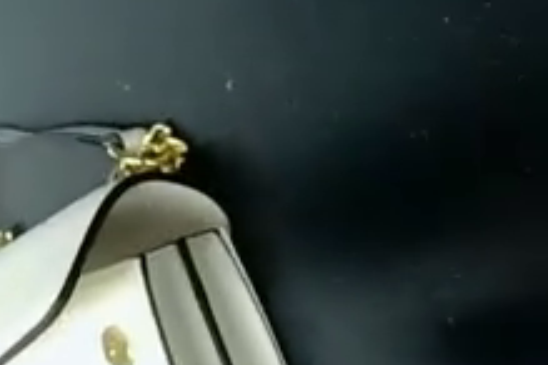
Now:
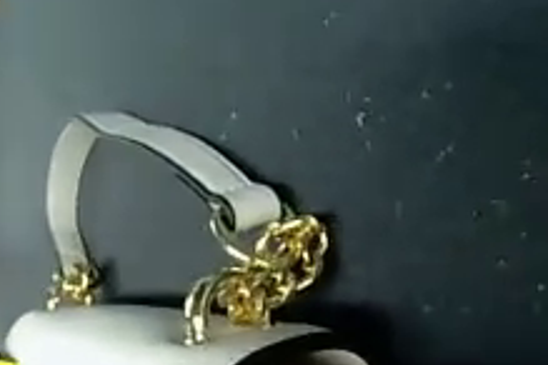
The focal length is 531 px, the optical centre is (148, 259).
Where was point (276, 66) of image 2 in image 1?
[150, 55]
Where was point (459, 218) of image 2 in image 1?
[298, 151]
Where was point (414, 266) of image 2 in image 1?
[274, 183]
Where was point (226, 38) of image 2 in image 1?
[102, 33]
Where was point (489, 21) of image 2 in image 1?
[304, 25]
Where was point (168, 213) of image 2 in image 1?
[75, 172]
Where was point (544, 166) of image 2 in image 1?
[348, 115]
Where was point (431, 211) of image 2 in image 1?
[280, 148]
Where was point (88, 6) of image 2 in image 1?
out of view
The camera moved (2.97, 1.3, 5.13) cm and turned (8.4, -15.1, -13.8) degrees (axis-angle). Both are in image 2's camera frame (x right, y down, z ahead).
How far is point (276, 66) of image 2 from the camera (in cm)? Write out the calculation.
Same point in image 1: (150, 55)
Lens distortion: too large to triangulate
Depth: about 13.6 cm
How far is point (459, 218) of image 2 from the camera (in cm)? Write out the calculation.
Same point in image 1: (298, 151)
Lens distortion: too large to triangulate
Depth: about 8.8 cm
